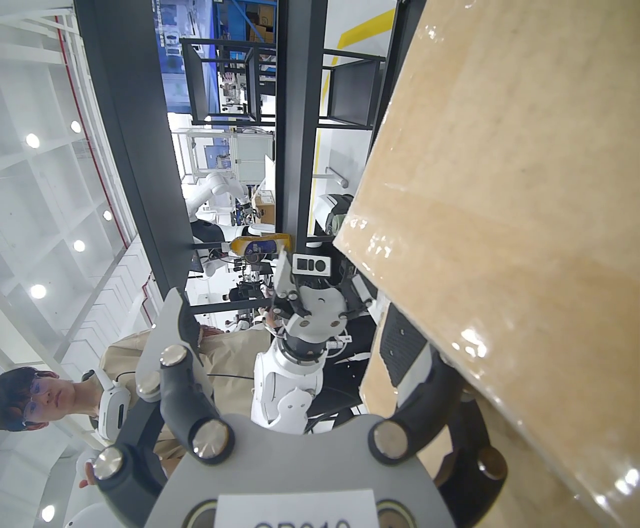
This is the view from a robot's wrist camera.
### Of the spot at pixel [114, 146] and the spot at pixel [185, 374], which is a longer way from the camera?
spot at pixel [114, 146]

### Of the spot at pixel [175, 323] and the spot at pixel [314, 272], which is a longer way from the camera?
spot at pixel [314, 272]

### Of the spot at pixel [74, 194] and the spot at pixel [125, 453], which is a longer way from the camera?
spot at pixel [74, 194]

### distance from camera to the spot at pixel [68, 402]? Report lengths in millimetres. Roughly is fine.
686

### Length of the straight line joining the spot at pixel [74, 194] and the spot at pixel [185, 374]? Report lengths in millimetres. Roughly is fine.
5887

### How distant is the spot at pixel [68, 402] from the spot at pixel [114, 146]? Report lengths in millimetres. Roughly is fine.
800

